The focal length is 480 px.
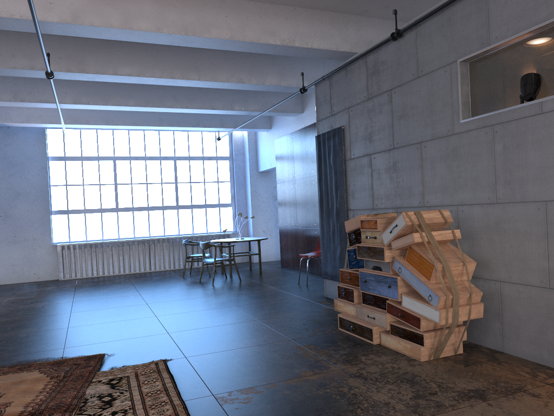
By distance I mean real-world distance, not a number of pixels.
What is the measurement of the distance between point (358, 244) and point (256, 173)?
28.3 ft

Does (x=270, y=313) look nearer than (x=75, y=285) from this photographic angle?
Yes

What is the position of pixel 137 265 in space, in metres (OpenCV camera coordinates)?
(-4.06, 1.18, 12.15)

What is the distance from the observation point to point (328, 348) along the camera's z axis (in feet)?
15.4

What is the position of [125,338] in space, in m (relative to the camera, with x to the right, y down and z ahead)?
(-1.97, 1.37, 5.50)

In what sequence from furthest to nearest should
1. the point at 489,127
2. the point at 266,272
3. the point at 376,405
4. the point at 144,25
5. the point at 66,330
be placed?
the point at 266,272 → the point at 66,330 → the point at 144,25 → the point at 489,127 → the point at 376,405

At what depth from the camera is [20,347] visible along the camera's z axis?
532cm

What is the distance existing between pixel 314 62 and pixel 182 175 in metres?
5.99

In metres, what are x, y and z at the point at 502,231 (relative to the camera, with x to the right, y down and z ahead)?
(1.81, 0.11, 4.23)

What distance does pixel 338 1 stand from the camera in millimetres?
6055

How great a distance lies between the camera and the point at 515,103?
4.16 metres

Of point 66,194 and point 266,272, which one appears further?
point 66,194

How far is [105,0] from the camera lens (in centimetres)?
524

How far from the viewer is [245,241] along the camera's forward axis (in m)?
10.4

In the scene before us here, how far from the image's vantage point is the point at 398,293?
14.5ft

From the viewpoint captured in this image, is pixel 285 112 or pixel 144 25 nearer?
pixel 144 25

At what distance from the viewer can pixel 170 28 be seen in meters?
5.51

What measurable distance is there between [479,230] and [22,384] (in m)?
4.19

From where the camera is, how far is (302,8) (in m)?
6.19

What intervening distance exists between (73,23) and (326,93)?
3.47 metres

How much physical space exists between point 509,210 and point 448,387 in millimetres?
1618

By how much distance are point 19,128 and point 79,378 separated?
9367mm

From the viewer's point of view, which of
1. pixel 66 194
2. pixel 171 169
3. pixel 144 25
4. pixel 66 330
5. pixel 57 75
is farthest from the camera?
pixel 171 169
